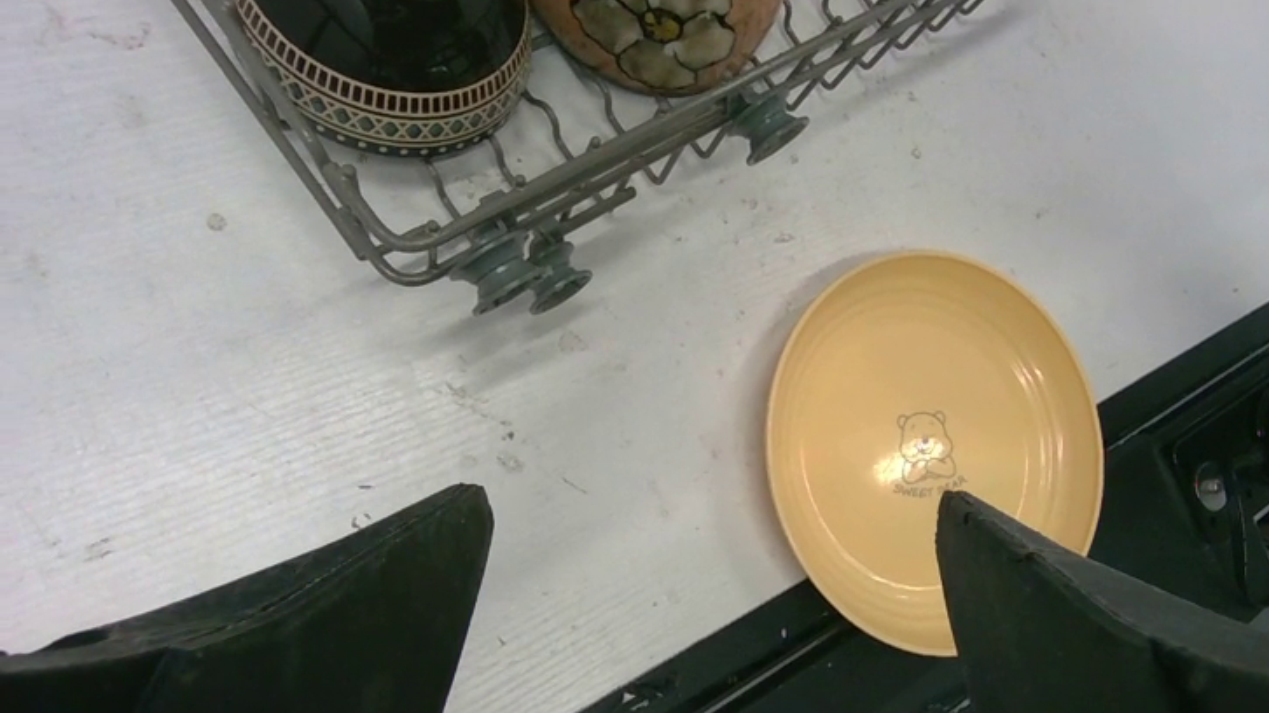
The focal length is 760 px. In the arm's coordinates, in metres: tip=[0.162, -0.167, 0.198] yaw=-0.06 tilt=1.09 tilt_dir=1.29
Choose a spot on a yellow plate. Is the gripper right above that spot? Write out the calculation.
Yellow plate: at (936, 441)
Going straight down, the gripper lands at: (554, 522)
Gap right in the image ~ 0.194 m
Gap up in the image ~ 0.045 m
Image right, in the arm's axes = (cos(yaw), sin(yaw)) = (cos(-0.06), sin(-0.06)) = (0.998, -0.060)
Image up, in the arm's axes = (-sin(yaw), cos(yaw)) = (0.060, 0.998)
Move = gap right * image right + gap up * image up = 0.194 * (0.998, -0.060) + 0.045 * (0.060, 0.998) = (0.196, 0.033) m
Goal = tip + move = (0.162, -0.167) + (0.196, 0.033) = (0.358, -0.134) m
Distance to move = sqrt(0.196**2 + 0.033**2) = 0.199 m
Lined up (within 0.02 m)? 0.199 >= 0.02, so no
